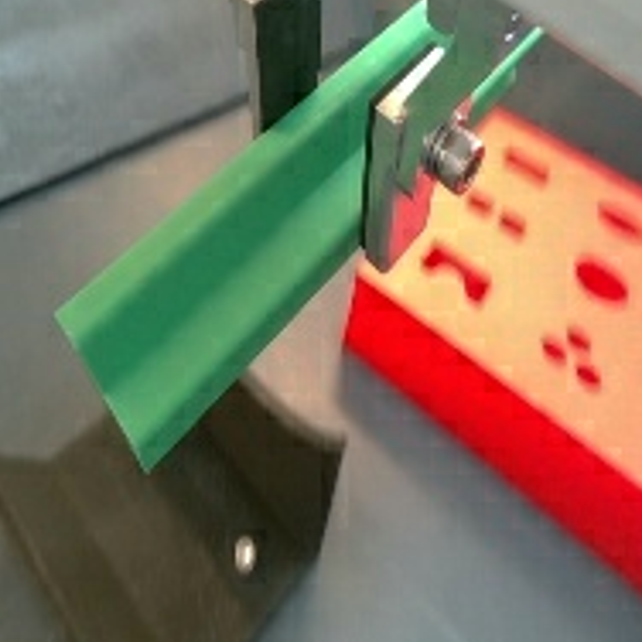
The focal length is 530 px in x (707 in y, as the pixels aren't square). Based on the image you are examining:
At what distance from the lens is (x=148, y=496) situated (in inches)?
10.45

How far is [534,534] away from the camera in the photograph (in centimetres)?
29.8

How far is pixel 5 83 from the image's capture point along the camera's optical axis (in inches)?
14.60

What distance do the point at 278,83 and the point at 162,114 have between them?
337 millimetres

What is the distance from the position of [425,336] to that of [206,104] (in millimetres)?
277

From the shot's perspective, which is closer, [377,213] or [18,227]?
[377,213]

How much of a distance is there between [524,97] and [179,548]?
471mm

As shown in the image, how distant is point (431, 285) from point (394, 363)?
4.3 centimetres

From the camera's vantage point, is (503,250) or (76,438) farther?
(503,250)

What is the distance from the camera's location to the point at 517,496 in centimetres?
31.0

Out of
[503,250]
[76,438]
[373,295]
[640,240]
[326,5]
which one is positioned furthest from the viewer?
[326,5]

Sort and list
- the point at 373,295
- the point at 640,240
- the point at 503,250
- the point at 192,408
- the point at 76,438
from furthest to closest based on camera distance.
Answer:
the point at 640,240 → the point at 503,250 → the point at 373,295 → the point at 76,438 → the point at 192,408

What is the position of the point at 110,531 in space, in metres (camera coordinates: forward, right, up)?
(0.253, -0.099, -0.074)

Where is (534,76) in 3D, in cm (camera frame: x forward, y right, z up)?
(53.0, 21.6, 18.5)

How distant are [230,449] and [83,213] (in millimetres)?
192

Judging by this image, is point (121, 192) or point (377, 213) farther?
point (121, 192)

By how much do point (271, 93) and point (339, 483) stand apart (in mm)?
192

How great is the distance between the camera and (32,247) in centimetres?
35.3

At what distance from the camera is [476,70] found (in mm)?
114

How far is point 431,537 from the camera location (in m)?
0.287

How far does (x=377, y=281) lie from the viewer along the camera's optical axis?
31.5 centimetres

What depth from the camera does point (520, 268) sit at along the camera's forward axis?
0.344 meters

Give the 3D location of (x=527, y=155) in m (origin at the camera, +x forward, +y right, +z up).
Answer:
(0.430, 0.168, 0.101)
